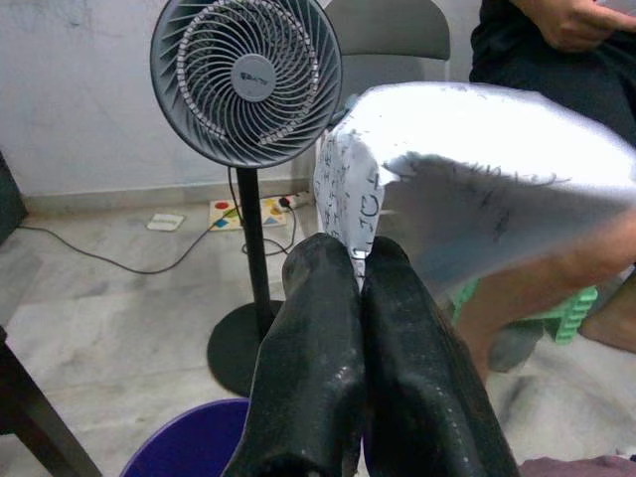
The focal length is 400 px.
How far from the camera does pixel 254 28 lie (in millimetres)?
519

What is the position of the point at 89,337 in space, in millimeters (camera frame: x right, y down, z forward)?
(-561, 248, 990)

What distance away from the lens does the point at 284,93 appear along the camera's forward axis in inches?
21.87

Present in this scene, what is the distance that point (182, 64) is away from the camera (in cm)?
51.1

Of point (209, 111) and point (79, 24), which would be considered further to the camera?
point (79, 24)

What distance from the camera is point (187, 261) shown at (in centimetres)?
122.2

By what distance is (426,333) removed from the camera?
0.200 feet

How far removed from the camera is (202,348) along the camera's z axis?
3.186 feet

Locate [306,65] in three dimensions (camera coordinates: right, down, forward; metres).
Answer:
(-0.015, -0.233, 0.545)

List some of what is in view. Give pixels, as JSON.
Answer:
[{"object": "crumpled white paper", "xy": [466, 184]}]

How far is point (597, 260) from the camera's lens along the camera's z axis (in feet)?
1.682

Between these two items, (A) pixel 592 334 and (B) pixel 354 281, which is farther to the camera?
(A) pixel 592 334

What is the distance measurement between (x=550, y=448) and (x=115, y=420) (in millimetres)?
885

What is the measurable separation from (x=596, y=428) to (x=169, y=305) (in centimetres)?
102.8

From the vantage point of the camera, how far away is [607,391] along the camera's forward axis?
35.55 inches

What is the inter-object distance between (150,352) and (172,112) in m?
0.649

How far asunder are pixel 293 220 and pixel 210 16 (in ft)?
3.054

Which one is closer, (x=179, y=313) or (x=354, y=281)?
(x=354, y=281)
